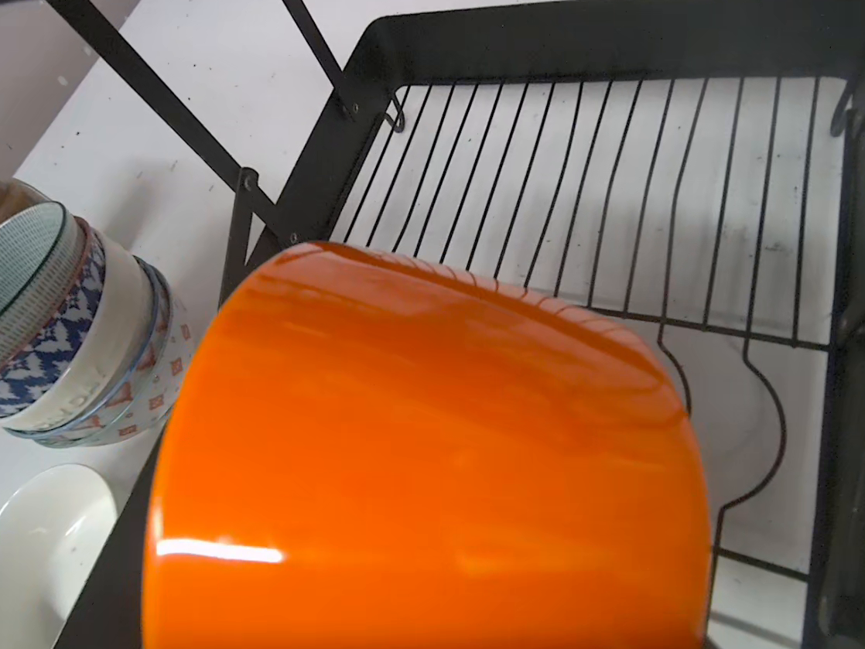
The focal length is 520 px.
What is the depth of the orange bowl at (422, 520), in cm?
7.1
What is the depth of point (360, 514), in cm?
6.8
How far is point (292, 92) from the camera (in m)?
0.463
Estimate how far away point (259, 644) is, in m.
0.066
